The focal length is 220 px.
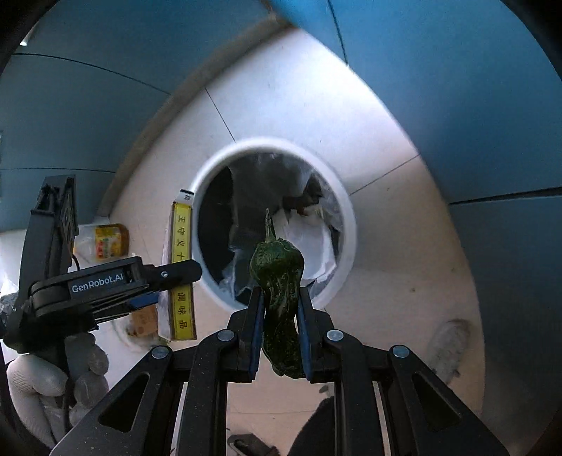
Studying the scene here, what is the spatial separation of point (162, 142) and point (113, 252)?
0.54 meters

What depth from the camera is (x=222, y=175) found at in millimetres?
273

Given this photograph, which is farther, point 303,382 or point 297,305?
point 303,382

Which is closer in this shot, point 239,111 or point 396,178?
point 396,178

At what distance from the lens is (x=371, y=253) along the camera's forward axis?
43.1cm

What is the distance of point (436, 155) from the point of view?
280 mm

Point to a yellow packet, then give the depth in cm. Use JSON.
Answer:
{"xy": [108, 242], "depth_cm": 73.0}

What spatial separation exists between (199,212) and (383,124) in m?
0.41

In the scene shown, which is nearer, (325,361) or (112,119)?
(325,361)

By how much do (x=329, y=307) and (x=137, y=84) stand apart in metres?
0.81

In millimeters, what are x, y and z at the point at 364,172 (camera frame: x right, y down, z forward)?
(179, -139, 416)

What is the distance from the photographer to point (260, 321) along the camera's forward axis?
0.09m

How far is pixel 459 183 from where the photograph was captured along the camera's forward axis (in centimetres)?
24.6

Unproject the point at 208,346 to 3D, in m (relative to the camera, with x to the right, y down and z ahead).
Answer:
(-0.026, 0.039, 0.068)

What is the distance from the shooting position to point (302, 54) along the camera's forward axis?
0.42m

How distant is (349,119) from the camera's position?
410 mm

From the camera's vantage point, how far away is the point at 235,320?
91mm

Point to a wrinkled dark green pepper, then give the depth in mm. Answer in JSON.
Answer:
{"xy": [279, 280], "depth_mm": 110}

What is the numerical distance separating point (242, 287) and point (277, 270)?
0.676 feet
